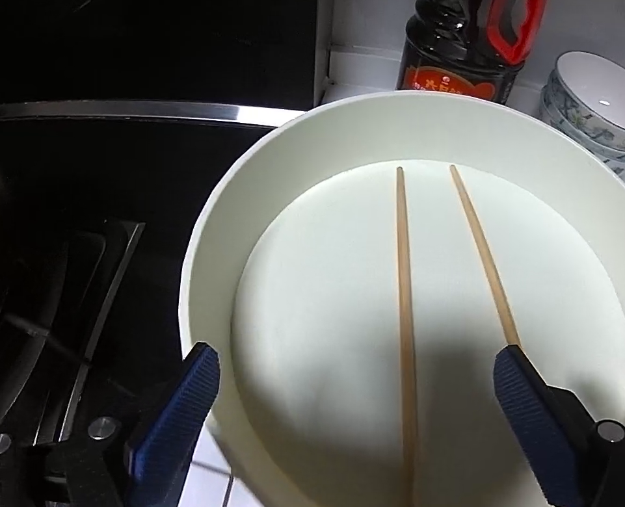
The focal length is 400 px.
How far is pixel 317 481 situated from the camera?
6.77 inches

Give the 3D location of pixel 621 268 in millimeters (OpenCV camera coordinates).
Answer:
(217, 13, 220)

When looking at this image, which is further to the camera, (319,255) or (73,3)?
(73,3)

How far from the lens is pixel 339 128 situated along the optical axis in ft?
0.823

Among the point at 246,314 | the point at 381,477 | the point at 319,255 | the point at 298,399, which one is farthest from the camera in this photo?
the point at 319,255

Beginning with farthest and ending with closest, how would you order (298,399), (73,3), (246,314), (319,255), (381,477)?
(73,3)
(319,255)
(246,314)
(298,399)
(381,477)

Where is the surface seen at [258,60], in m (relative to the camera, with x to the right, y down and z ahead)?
(-0.049, -0.162, 0.308)

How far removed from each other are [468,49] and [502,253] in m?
0.151

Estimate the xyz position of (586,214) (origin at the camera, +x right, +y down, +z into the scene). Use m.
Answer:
(0.200, -0.028, 0.242)

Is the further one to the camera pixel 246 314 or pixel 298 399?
pixel 246 314

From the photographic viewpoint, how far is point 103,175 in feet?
1.046

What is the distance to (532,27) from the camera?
21.5 cm

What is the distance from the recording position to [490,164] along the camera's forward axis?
0.905ft

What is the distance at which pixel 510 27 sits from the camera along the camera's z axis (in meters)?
0.227

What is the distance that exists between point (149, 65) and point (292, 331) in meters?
0.284

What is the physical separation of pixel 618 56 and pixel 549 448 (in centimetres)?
41.7

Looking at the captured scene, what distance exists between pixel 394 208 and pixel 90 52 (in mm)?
332

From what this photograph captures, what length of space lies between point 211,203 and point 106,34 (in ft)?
0.837

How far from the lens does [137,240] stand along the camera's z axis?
0.915ft

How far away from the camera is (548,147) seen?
0.243 metres

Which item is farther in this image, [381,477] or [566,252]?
[566,252]

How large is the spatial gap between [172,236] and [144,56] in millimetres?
181

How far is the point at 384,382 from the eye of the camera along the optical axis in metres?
0.200
